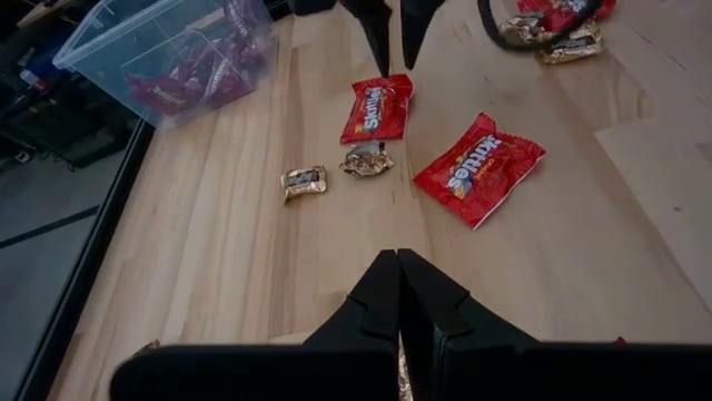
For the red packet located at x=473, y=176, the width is 7.5 centimetres.
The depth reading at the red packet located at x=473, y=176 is 27.6 centimetres.
